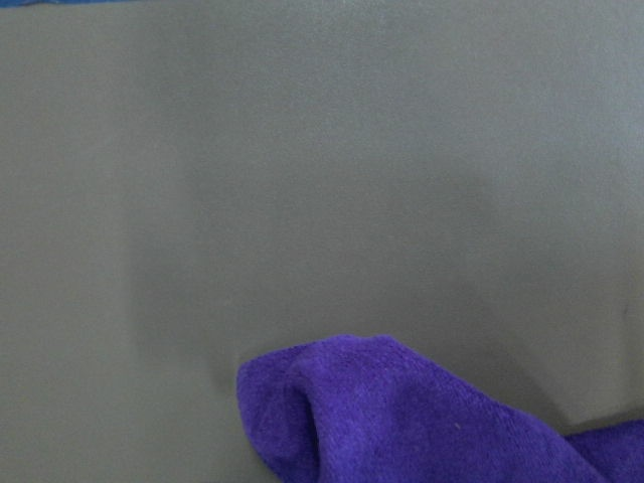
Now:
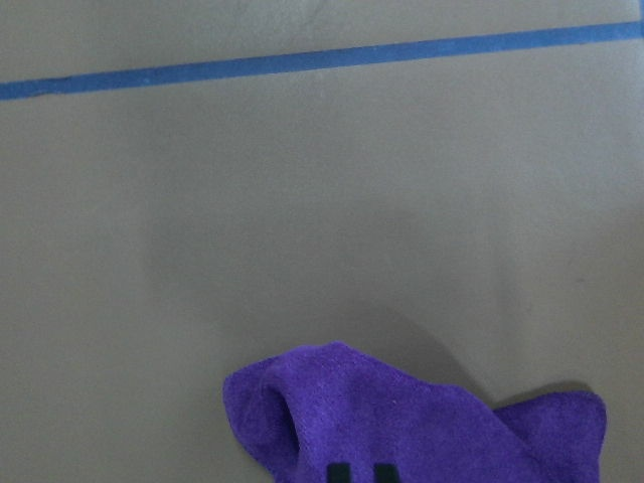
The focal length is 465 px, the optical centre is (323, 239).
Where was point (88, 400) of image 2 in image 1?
[74, 378]
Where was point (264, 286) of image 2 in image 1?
[292, 258]
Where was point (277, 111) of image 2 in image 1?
[323, 39]
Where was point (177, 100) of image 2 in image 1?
[200, 18]
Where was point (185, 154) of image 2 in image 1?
[206, 87]
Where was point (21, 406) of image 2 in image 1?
out of view
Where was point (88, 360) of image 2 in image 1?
[76, 331]
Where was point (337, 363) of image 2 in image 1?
[382, 366]
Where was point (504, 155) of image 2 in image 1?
[611, 114]
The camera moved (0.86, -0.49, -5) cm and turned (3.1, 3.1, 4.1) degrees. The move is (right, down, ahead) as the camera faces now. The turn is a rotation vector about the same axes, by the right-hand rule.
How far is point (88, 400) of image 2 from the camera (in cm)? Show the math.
Match in image 1: (74, 378)
Lens distortion: small
Without the rotation = (74, 378) rotated by (-3.1, -3.1, -4.1) degrees = (48, 430)
Parallax in x = 48 - 88 = -40 px
Pixels from centre = 48 - 323 = -275 px
Depth = (focal length * move right - pixels from centre * move ahead) / parallax = (465 * 0.86 - (-275) * (-5)) / (-40) = (399.9 - 1375) / (-40) = -975.1 / (-40) = 24.4 cm
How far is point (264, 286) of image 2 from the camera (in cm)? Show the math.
Match in image 1: (292, 258)
Lens distortion: small
Without the rotation = (292, 258) rotated by (-3.1, -3.1, -4.1) degrees = (269, 287)
Parallax in x = 269 - 264 = 5 px, too small to triangulate
Depth: about 25.3 cm
